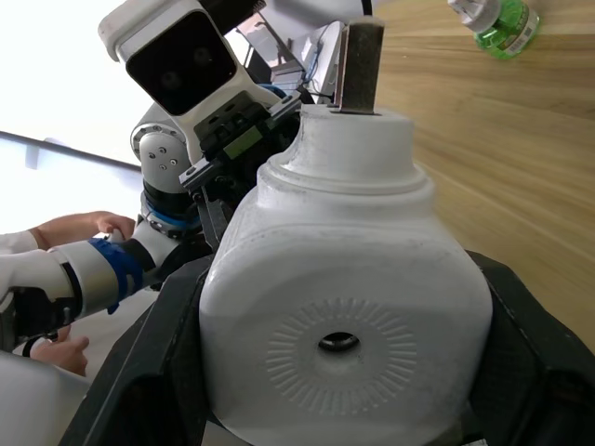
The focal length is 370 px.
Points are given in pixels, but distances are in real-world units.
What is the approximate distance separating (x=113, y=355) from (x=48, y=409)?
0.696 feet

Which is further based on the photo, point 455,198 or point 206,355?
point 455,198

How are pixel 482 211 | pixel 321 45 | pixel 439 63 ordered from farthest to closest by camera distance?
1. pixel 321 45
2. pixel 439 63
3. pixel 482 211

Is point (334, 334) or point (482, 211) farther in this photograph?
point (482, 211)

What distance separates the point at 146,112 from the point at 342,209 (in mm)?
248

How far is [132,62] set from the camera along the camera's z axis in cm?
14.9

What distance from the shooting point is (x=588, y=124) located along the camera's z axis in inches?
9.77

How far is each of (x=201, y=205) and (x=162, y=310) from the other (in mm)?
130

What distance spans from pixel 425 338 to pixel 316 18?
96.0 cm

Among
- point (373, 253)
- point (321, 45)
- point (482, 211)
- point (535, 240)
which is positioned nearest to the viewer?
point (373, 253)

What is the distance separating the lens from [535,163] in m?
0.278

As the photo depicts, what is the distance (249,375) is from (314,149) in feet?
0.151

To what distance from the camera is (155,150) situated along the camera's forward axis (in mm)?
268

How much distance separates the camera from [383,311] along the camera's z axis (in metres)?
0.067

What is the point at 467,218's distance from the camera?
1.073 ft

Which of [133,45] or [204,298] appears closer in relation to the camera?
[204,298]

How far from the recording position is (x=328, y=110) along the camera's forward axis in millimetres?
72

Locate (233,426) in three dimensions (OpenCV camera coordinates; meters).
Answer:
(-0.013, 0.043, 0.076)

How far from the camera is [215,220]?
192 mm

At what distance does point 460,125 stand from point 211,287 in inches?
14.18

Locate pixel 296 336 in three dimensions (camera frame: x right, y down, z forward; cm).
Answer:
(0.0, 2.2, 6.9)

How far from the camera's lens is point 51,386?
0.221 m

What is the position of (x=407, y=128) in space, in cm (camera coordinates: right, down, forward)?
(2.0, -1.7, 6.7)
